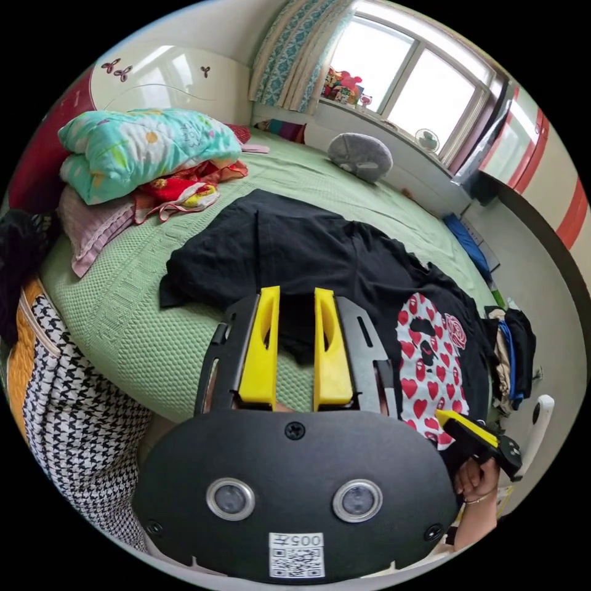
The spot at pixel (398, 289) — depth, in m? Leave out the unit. 0.396
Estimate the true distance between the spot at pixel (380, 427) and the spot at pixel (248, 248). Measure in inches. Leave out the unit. 12.4
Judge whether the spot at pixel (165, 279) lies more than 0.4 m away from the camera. No.
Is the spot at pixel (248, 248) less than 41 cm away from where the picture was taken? Yes.
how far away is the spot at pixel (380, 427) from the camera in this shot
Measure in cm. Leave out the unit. 4.7
